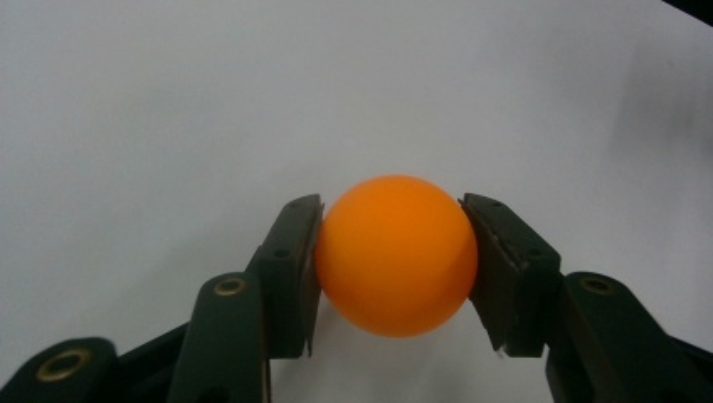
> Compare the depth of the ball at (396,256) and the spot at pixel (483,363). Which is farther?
The spot at pixel (483,363).
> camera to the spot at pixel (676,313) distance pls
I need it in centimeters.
16 cm.
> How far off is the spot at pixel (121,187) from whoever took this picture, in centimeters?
14 cm.
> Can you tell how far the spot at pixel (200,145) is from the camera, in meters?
0.15 m.
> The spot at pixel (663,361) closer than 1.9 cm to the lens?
No.
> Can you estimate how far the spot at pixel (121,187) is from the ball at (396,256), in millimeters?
120 mm.
